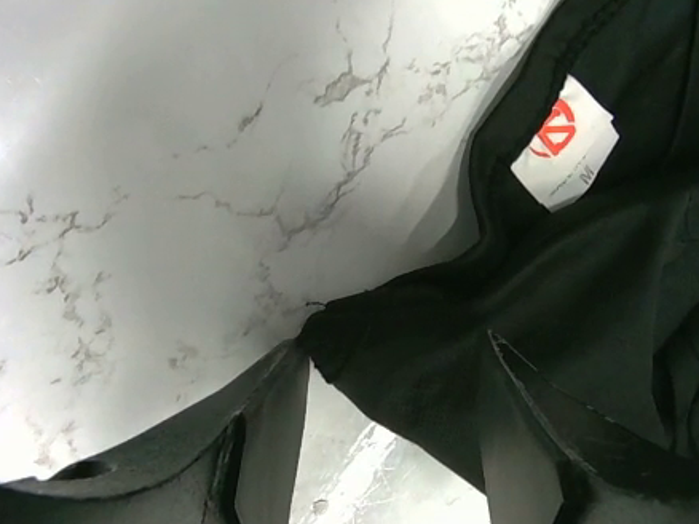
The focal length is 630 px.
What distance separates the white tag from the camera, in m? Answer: 0.159 m
